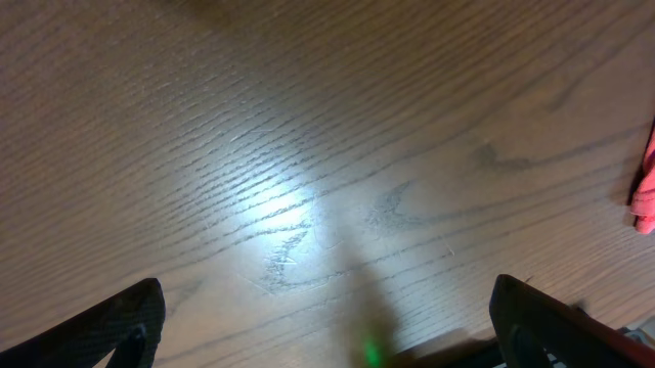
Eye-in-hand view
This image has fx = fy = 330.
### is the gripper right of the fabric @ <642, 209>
nope

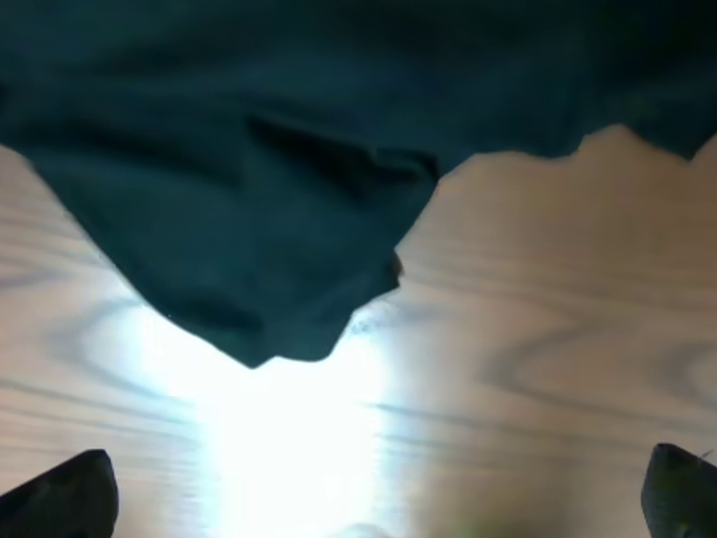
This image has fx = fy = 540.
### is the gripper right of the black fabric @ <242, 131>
yep

